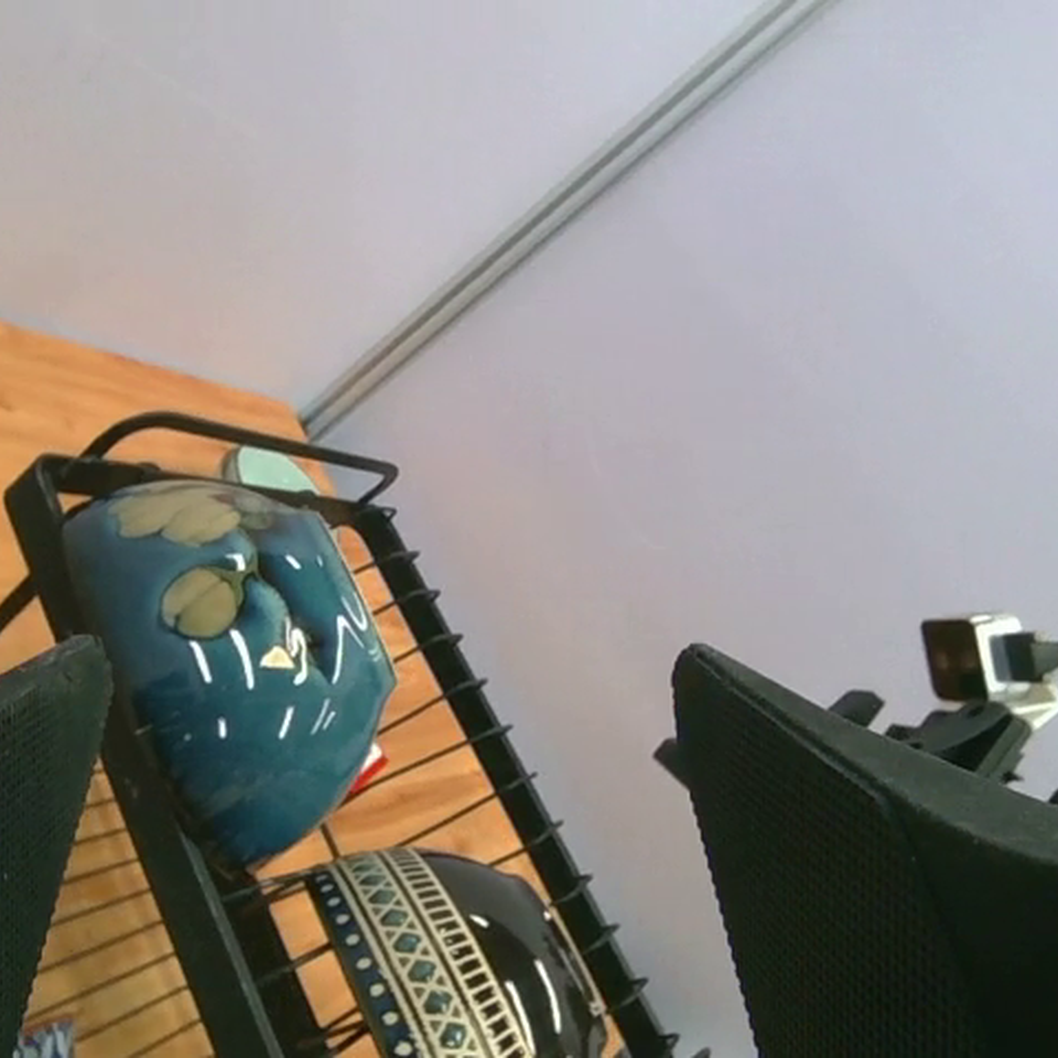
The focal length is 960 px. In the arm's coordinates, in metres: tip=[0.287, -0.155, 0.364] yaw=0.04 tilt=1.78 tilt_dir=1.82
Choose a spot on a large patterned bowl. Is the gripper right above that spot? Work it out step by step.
Large patterned bowl: at (212, 578)
Spot straight below the gripper: left of the image
Gap right in the image ≈ -0.001 m
Gap up in the image ≈ 0.085 m
Image right, in the arm's axes = (cos(yaw), sin(yaw)) = (cos(0.04), sin(0.04)) = (0.999, 0.040)
Image up, in the arm's axes = (-sin(yaw), cos(yaw)) = (-0.040, 0.999)
Move = gap right × image right + gap up × image up = -0.001 × (0.999, 0.040) + 0.085 × (-0.040, 0.999) = (-0.004, 0.085) m
New position = tip + move = (0.287, -0.155) + (-0.004, 0.085) = (0.283, -0.070) m
Length of the move = √((-0.004)² + 0.085²) = 0.085 m
Lined up (within 0.02 m)? 0.085 ≥ 0.02, so no
